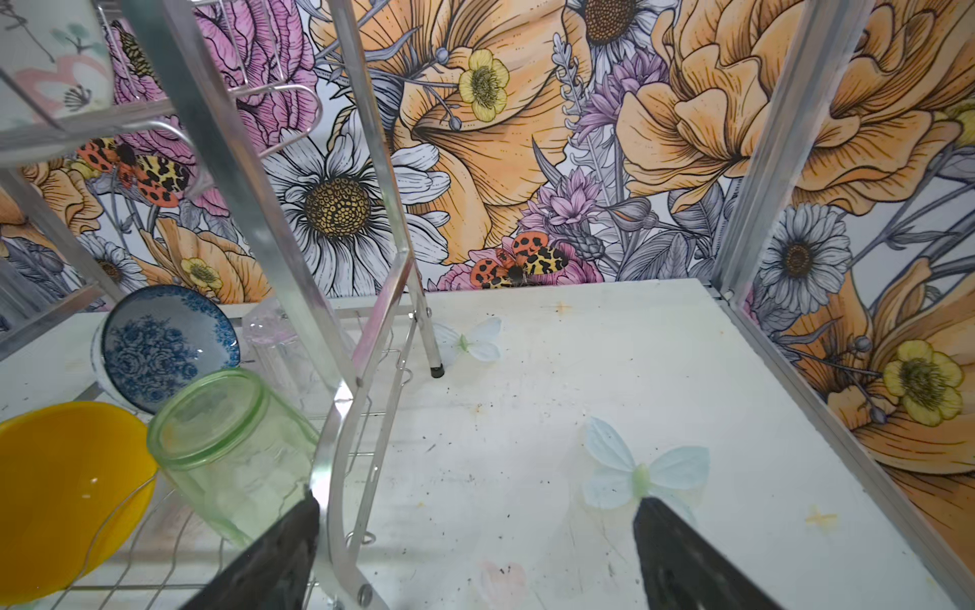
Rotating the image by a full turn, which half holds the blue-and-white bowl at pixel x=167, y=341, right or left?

Left

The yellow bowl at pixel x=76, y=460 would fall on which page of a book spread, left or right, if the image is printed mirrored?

Right

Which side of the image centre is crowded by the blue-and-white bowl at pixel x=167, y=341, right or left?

Left

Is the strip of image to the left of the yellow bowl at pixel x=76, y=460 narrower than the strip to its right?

Yes

